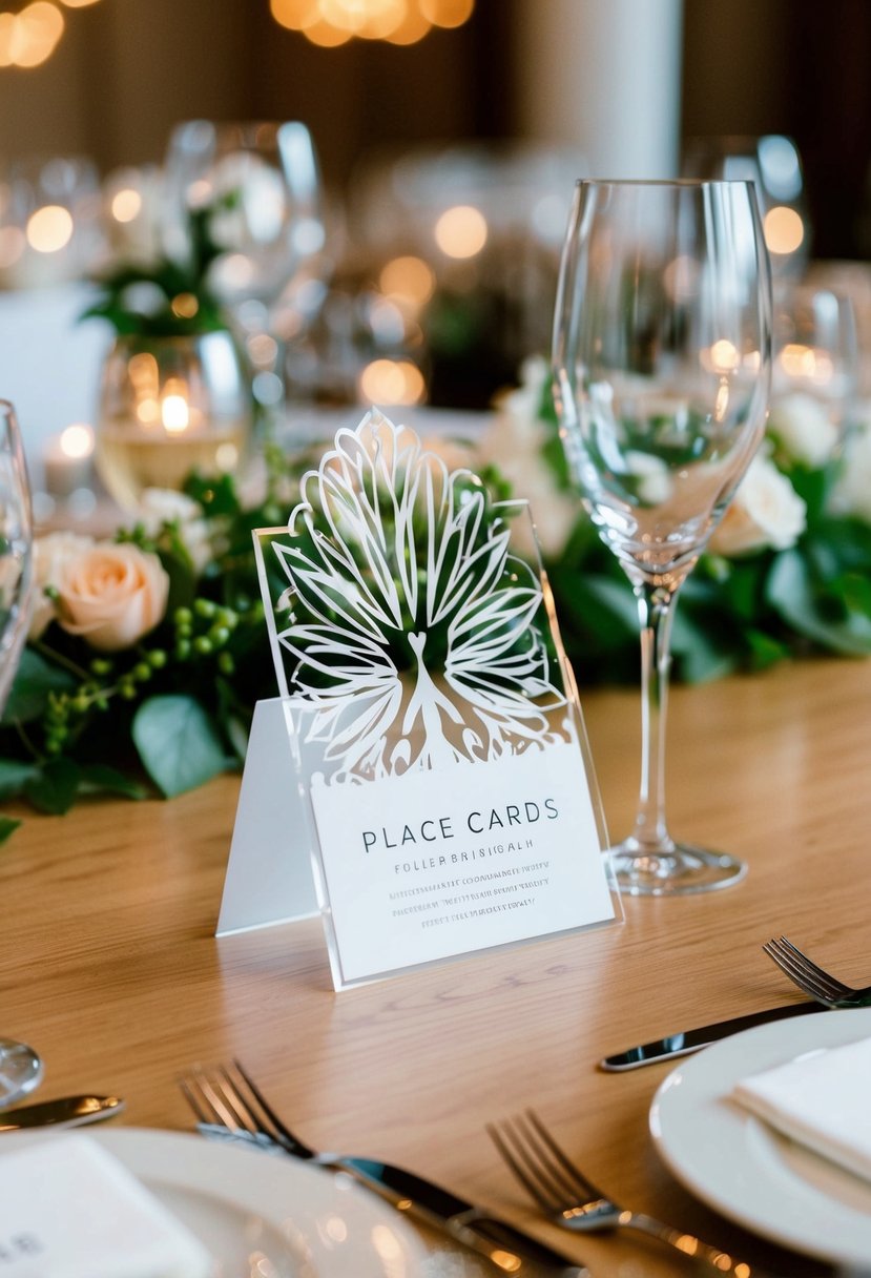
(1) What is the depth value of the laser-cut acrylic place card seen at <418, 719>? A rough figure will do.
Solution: Around 732 mm.
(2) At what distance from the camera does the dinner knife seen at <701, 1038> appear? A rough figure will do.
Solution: Around 670 mm.
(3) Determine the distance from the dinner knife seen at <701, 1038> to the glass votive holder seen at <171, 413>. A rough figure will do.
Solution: Around 605 mm.
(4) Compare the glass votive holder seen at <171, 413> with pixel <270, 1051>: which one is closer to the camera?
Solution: Pixel <270, 1051>.
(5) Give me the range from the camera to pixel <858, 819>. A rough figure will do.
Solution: Around 857 mm.
